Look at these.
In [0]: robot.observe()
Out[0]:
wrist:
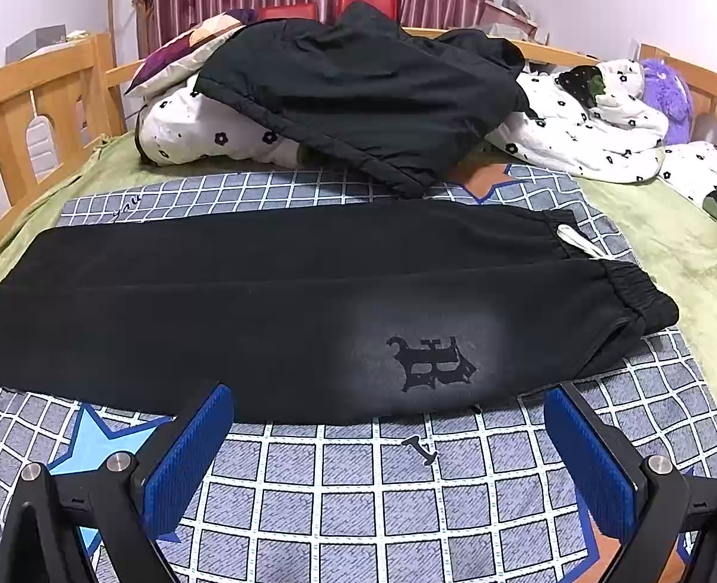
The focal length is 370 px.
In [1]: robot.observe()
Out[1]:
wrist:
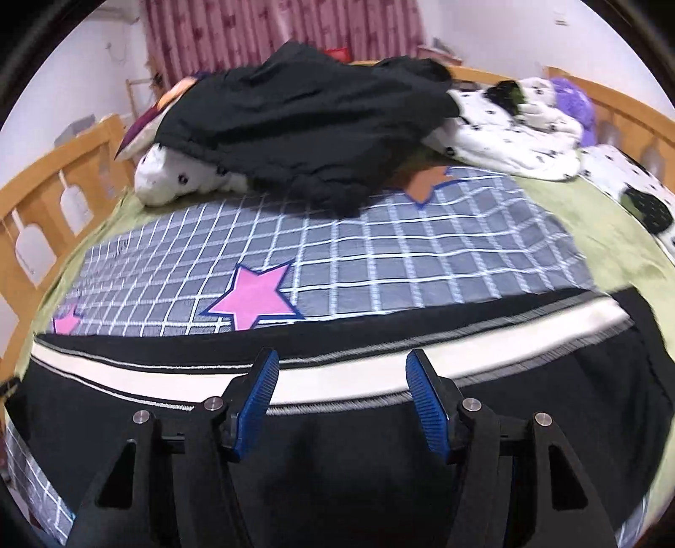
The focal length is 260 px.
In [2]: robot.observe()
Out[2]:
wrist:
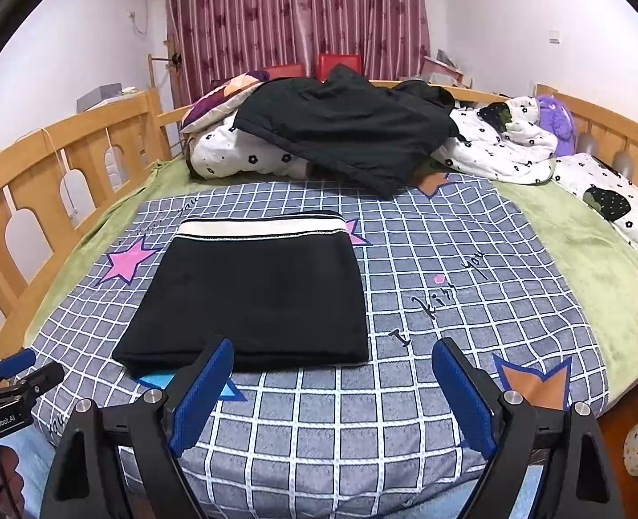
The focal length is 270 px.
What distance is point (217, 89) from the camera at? 0.754 m
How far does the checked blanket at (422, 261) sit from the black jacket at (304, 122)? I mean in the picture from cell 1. 0.267 m
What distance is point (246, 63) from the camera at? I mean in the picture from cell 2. 1.899 m
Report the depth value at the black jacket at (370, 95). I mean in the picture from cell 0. 0.505 m
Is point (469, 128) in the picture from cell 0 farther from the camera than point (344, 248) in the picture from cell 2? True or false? True
